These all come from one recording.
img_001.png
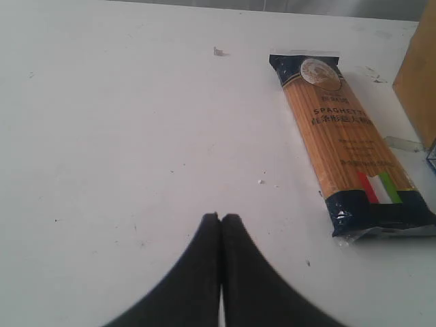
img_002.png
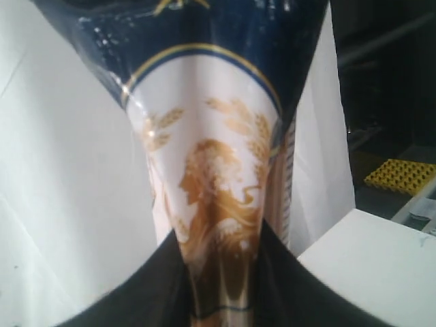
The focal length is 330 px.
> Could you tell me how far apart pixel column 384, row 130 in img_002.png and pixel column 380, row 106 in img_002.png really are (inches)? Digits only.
8.0
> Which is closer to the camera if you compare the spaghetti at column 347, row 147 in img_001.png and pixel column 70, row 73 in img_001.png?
spaghetti at column 347, row 147 in img_001.png
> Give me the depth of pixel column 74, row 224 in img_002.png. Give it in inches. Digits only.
18.8
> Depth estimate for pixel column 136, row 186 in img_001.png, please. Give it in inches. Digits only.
13.2
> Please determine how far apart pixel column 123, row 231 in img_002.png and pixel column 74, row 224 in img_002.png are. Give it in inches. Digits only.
3.0
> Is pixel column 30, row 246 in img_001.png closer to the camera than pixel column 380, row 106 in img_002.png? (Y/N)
Y
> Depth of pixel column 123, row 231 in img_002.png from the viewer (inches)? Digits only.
20.6
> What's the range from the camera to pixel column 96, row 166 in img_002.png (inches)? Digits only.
18.6
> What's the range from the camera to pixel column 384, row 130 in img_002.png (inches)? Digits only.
102.7
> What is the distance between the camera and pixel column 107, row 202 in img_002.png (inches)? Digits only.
19.5
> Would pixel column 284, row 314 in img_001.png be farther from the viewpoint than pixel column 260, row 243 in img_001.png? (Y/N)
N
